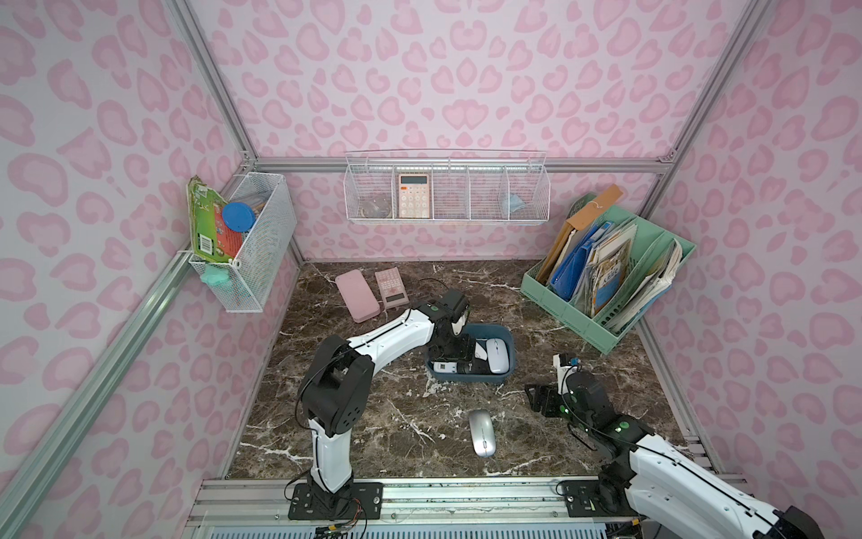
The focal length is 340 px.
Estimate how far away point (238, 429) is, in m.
0.90
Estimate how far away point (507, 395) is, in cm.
90.6
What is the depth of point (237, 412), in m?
0.91
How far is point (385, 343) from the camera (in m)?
0.56
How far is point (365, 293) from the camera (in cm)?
111.5
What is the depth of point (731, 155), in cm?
80.6
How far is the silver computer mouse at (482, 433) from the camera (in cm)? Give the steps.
Edges: (479, 409), (485, 457)
Real size ≈ 11.7 cm
Size in pixels = √((485 − 479)² + (457 − 409)²) = 48 px
Depth = focal length × real size / size in pixels = 340 × 11.7 / 48 = 82.9 cm
